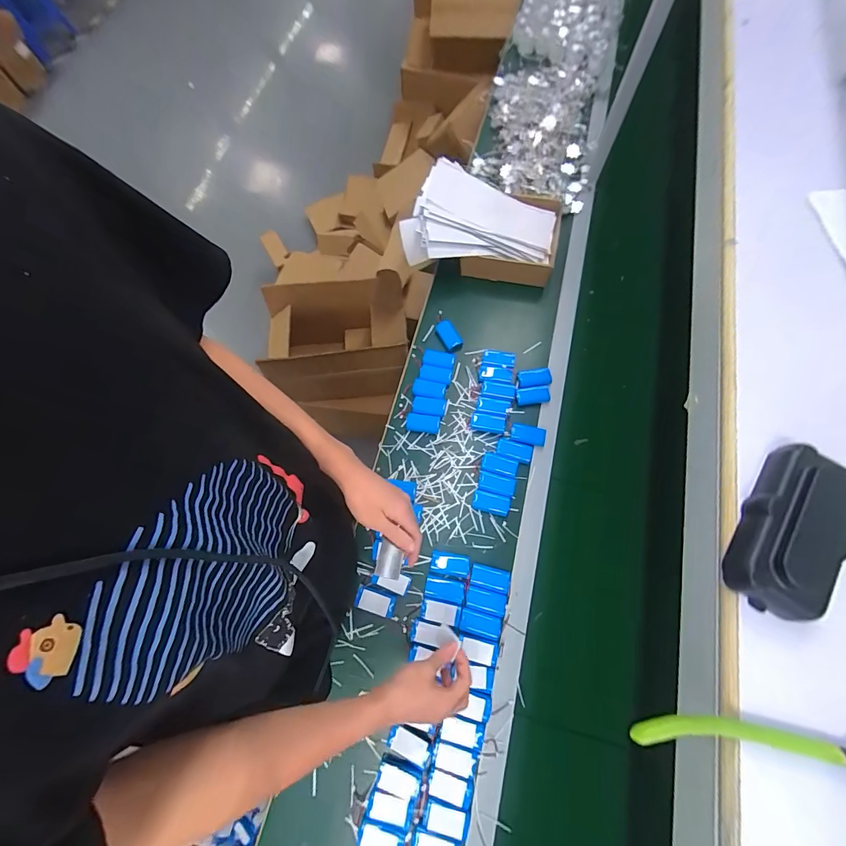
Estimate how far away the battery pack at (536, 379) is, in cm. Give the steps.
Endpoints: (517, 379), (551, 376)
Actual size ~ 7.2 cm
Size in pixels = sqrt((551 - 517)**2 + (379 - 376)**2) = 34 px
Focal length ~ 400 px
Distance = focal length * actual size / size in pixels = 400 * 7.2 / 34 = 84.7 cm
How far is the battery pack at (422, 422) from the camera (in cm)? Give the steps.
Endpoints: (405, 420), (439, 427)
Actual size ~ 7.1 cm
Size in pixels = sqrt((439 - 405)**2 + (427 - 420)**2) = 35 px
Distance = focal length * actual size / size in pixels = 400 * 7.1 / 35 = 81.1 cm
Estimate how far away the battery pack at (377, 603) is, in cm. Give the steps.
Endpoints: (356, 594), (394, 608)
Actual size ~ 7.0 cm
Size in pixels = sqrt((394 - 356)**2 + (608 - 594)**2) = 40 px
Distance = focal length * actual size / size in pixels = 400 * 7.0 / 40 = 70.0 cm
